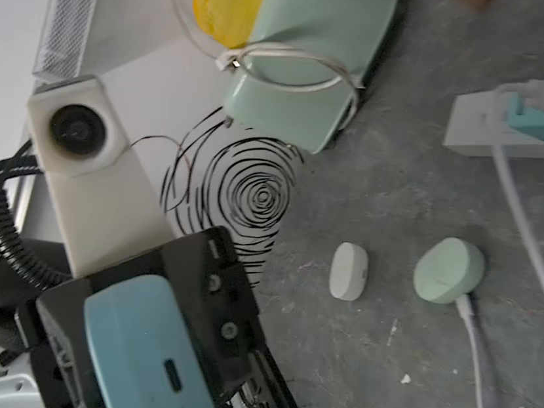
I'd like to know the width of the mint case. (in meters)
~0.063 m.
